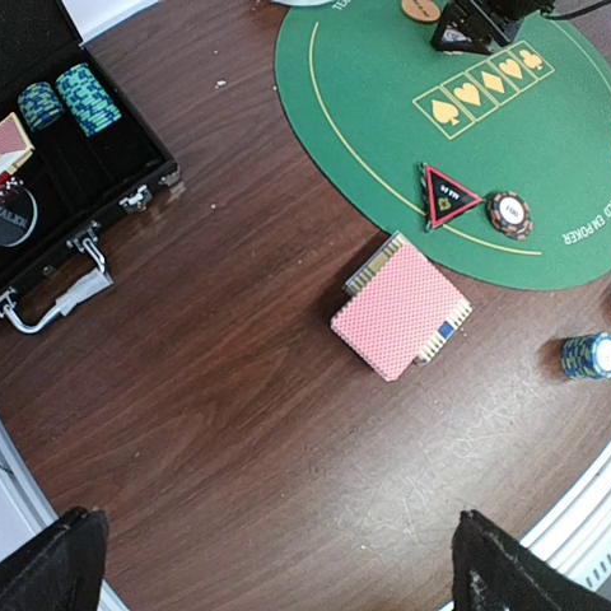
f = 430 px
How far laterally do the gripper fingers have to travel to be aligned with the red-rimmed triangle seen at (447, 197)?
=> About 15.4 centimetres right, I think.
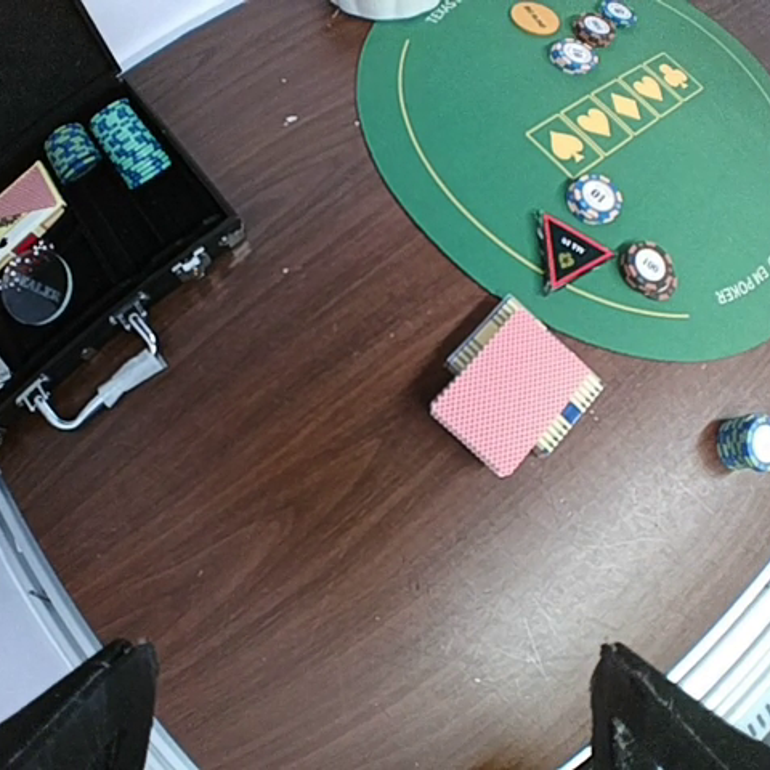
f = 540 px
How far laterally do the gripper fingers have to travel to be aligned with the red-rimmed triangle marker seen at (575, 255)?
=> About 15.2 centimetres right, I think.
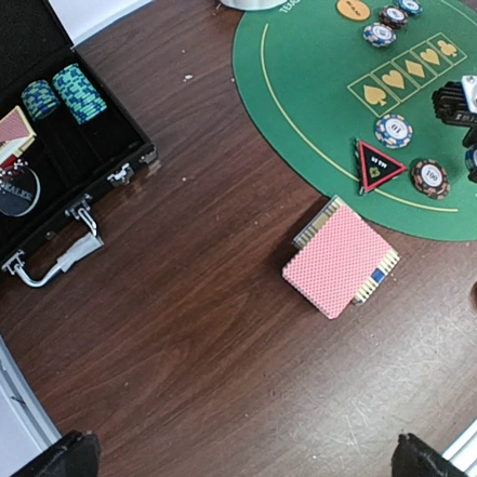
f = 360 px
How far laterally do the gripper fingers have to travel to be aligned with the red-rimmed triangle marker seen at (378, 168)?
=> About 14.7 centimetres right, I think.
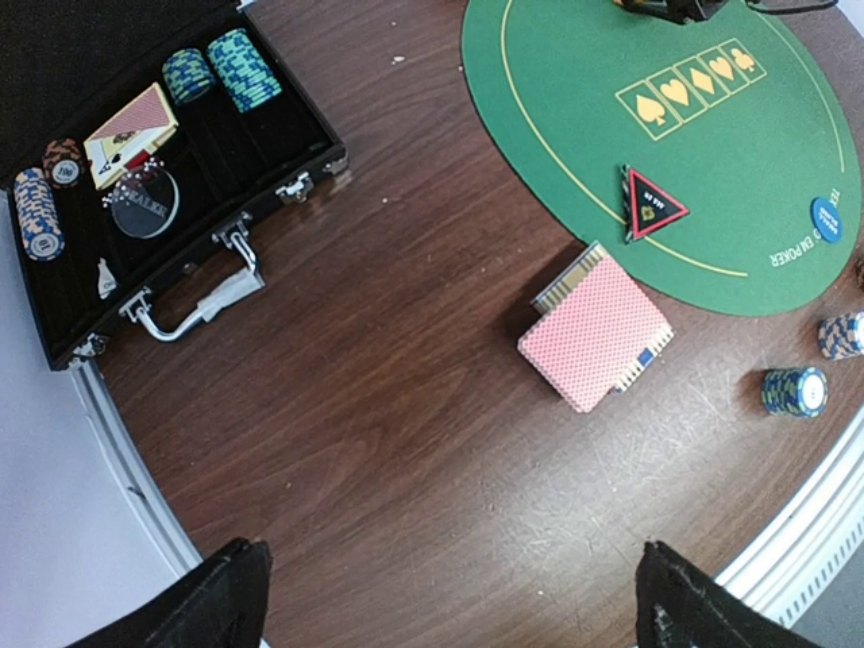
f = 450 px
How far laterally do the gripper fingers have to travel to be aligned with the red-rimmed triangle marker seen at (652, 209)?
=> About 16.2 centimetres right, I think.
